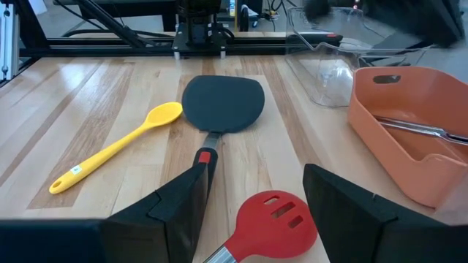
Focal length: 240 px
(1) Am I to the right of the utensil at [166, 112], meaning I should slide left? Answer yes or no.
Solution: yes
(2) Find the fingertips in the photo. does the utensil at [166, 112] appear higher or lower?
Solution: higher
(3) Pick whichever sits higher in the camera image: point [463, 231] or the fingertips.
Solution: the fingertips
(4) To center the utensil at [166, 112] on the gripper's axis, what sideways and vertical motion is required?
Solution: 0.115 m left; 0.044 m down
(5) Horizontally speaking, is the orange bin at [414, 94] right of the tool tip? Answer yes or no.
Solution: yes
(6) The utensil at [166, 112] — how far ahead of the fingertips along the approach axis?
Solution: 0.257 m
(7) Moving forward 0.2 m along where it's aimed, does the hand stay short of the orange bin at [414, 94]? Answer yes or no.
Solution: yes
